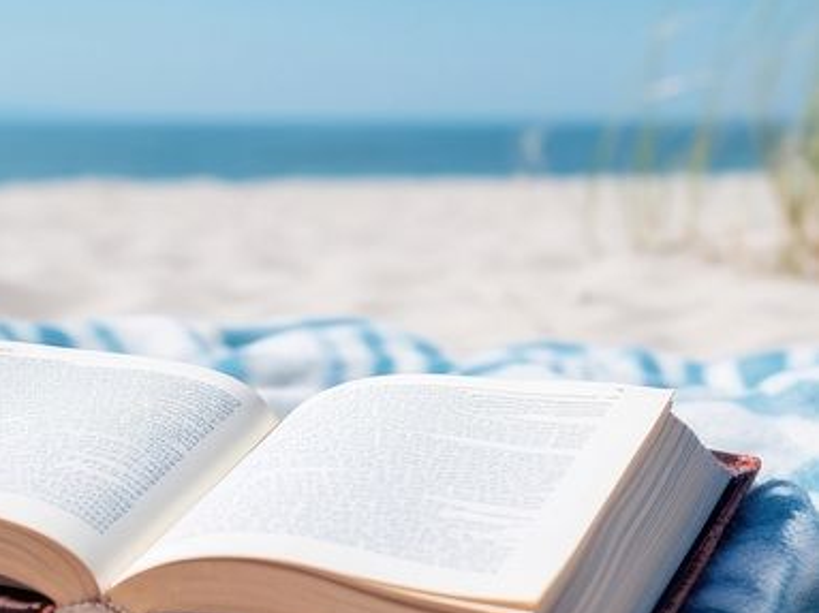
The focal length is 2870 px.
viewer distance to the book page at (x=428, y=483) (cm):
81.7
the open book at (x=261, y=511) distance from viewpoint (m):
0.801
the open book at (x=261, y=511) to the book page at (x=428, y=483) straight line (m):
0.051
